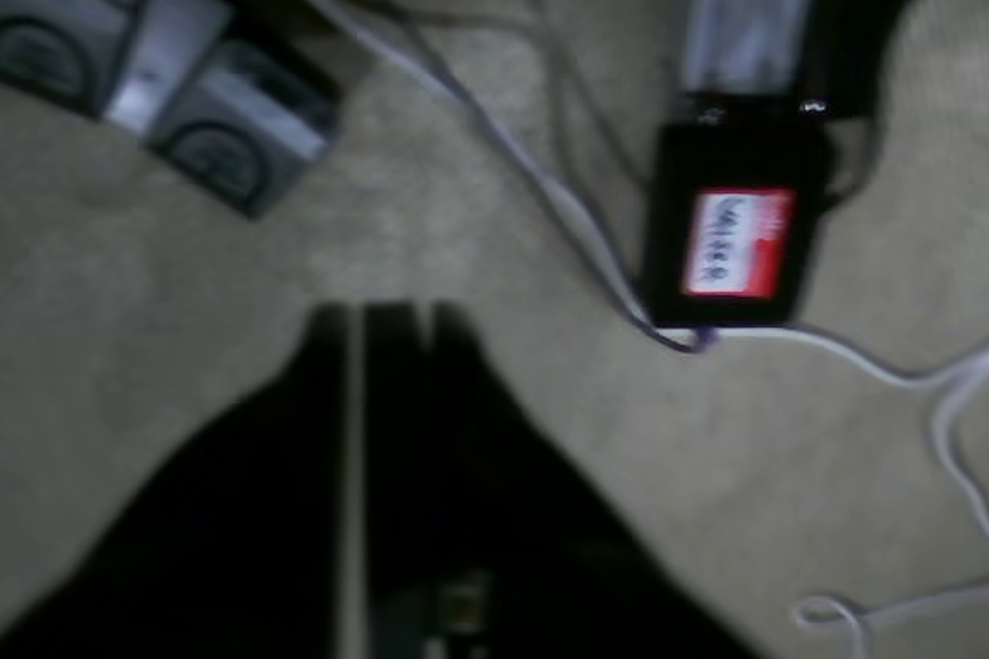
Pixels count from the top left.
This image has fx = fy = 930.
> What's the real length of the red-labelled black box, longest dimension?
about 14.4 cm
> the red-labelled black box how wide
about 10.0 cm
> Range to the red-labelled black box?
about 56.6 cm
